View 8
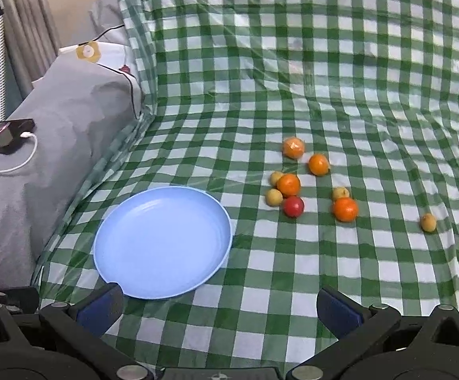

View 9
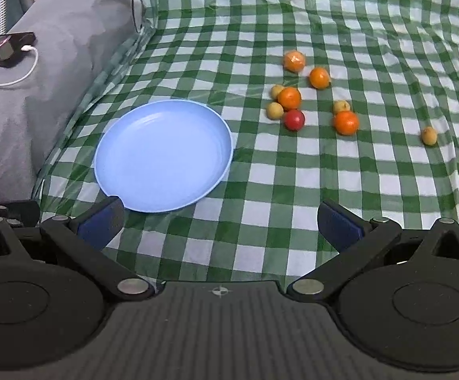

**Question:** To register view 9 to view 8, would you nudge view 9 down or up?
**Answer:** down

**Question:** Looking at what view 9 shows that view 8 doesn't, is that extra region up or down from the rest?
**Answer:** down

